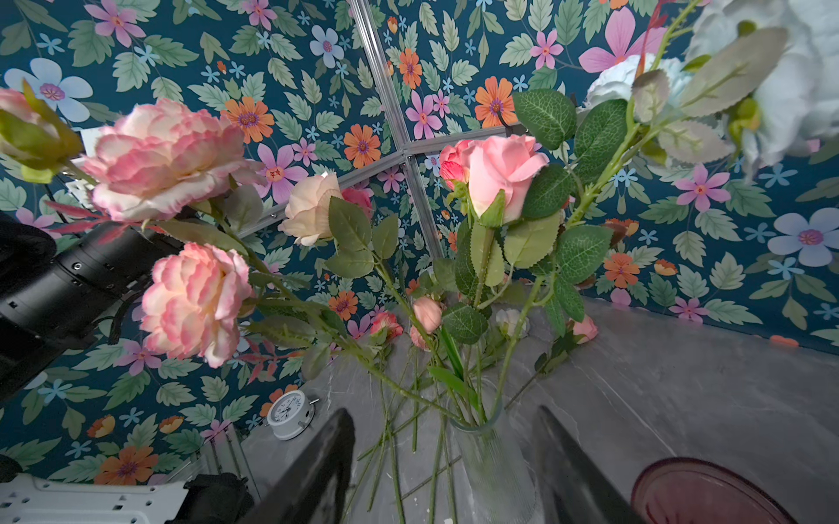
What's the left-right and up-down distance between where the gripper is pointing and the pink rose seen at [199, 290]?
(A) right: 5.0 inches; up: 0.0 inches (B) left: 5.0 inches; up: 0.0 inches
B

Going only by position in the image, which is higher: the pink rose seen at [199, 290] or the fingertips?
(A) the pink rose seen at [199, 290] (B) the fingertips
A

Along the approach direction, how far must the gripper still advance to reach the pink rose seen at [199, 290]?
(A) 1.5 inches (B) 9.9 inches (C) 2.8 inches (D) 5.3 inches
C

